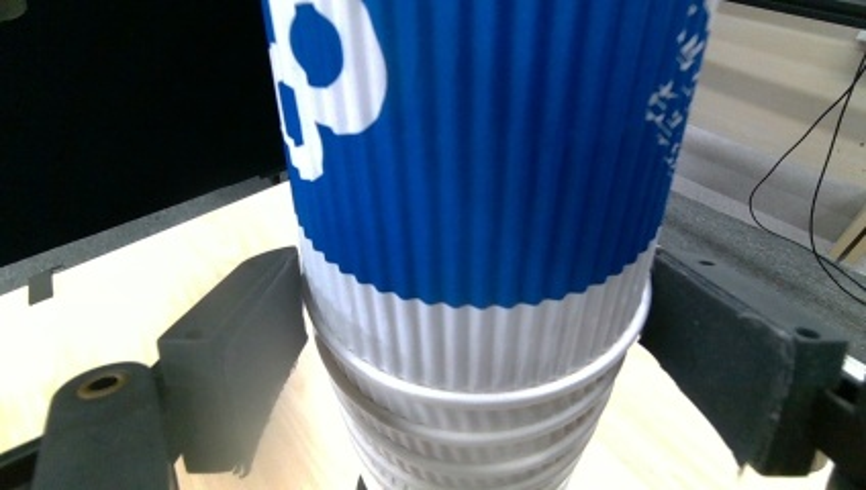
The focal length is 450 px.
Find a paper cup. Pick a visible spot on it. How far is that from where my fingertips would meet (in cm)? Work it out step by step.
Where the fingertips would meet: at (467, 270), depth: about 11.2 cm
Paper cup: at (483, 115), depth: about 4.5 cm
Ahead = object depth - fingertip depth = 4.5 - 11.2 = -6.7 cm
Right of the fingertips: about -0.4 cm
Down from the fingertips: about -2.0 cm
Straight-line distance = sqrt(ahead^2 + right^2 + down^2) = sqrt((-6.7)^2 + (-0.4)^2 + (-2.0)^2) = 7.0 cm
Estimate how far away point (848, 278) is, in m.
1.261
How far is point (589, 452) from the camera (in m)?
0.328
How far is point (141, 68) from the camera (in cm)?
84.0
